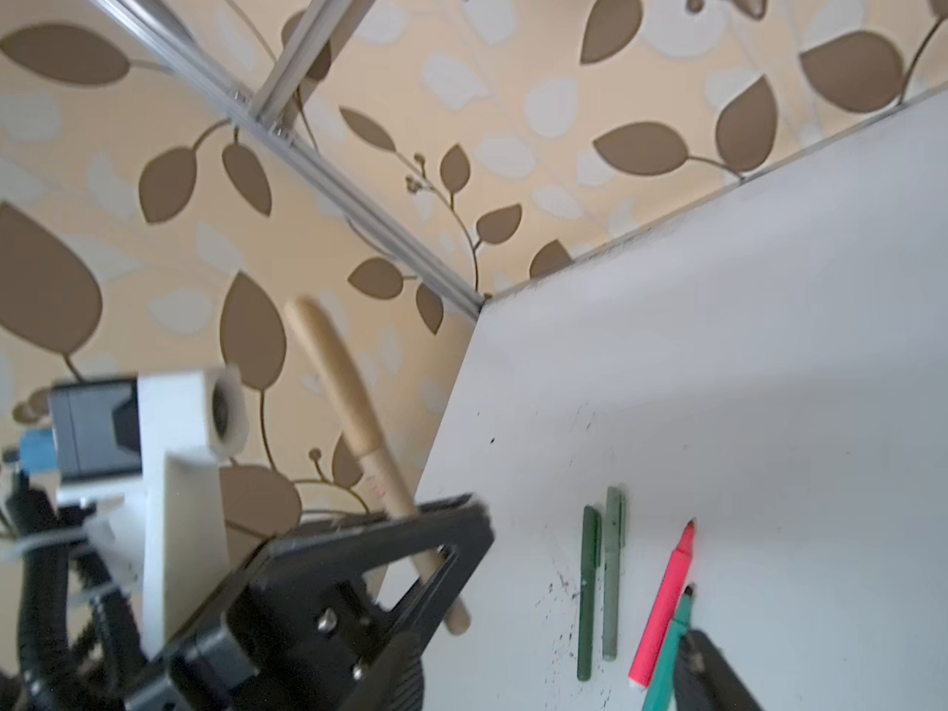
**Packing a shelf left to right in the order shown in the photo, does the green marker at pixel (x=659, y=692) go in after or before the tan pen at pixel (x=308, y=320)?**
after

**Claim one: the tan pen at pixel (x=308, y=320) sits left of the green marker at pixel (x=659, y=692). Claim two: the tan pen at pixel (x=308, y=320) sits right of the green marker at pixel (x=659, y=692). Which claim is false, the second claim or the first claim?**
the second claim

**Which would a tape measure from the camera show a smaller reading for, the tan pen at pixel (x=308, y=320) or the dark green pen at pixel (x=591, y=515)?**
the tan pen

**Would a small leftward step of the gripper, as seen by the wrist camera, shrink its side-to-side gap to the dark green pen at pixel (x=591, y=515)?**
no

